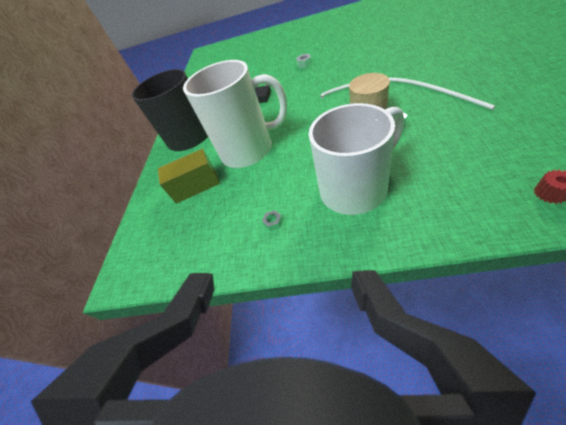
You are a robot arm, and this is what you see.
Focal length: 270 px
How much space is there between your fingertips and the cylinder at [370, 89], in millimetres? I estimate 303 millimetres.
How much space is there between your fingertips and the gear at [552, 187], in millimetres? I estimate 264 millimetres.
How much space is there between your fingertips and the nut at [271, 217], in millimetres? I estimate 175 millimetres.
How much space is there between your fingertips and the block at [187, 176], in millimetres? I estimate 252 millimetres.
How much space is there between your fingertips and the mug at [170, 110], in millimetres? I estimate 349 millimetres.
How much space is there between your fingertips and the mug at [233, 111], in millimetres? I estimate 243 millimetres.
